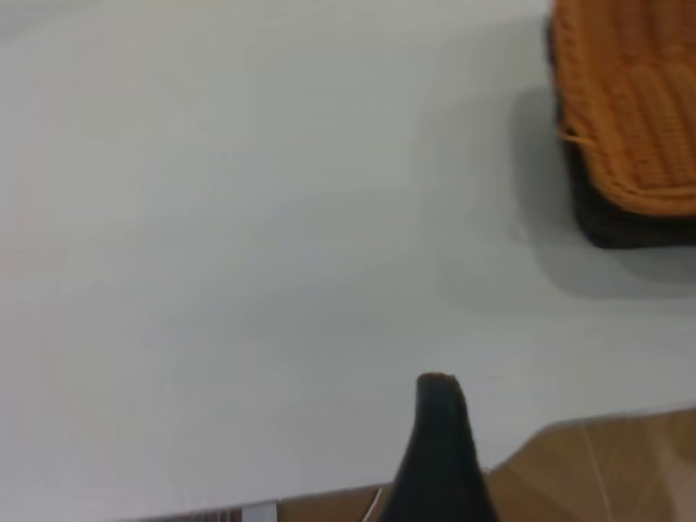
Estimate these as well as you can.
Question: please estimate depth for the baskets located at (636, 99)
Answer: Looks like 52.2 cm.

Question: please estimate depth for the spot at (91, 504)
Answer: Looks like 45.7 cm.

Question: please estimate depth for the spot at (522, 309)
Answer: Looks like 50.3 cm.

